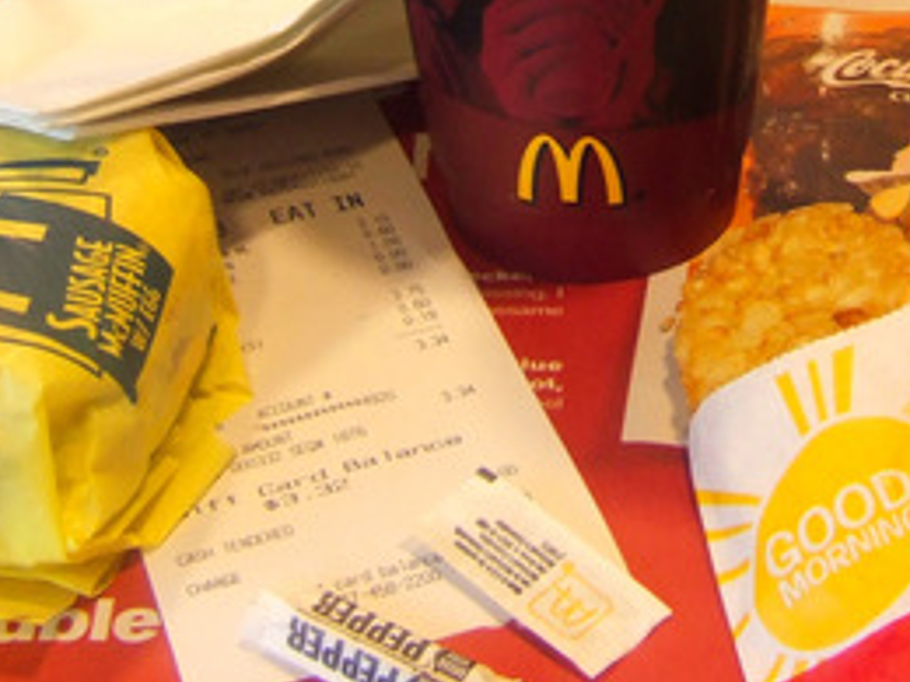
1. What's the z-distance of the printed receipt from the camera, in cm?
48.3
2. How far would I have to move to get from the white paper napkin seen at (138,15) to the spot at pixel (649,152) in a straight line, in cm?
11.6
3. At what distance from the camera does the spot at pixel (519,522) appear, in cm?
45.4
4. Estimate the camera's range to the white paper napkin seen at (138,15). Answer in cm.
51.9
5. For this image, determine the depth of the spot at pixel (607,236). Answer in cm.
50.4
